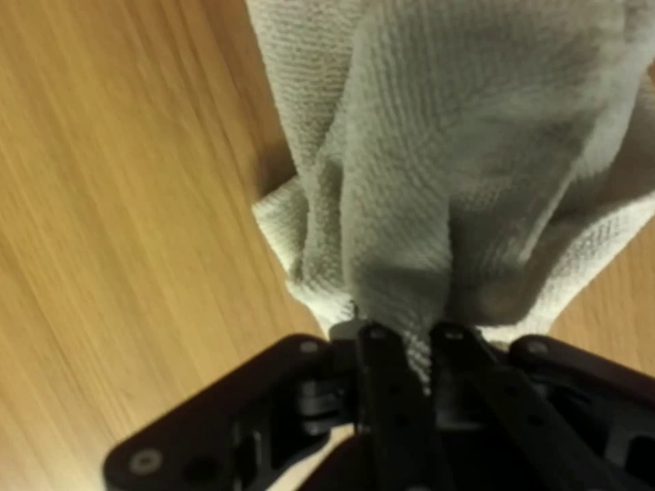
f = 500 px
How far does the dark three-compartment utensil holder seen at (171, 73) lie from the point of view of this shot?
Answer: I don't see the dark three-compartment utensil holder anywhere in the frame.
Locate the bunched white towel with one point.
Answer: (398, 171)
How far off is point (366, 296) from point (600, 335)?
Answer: 4.2 in.
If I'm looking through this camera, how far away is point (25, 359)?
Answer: 8.3 in.
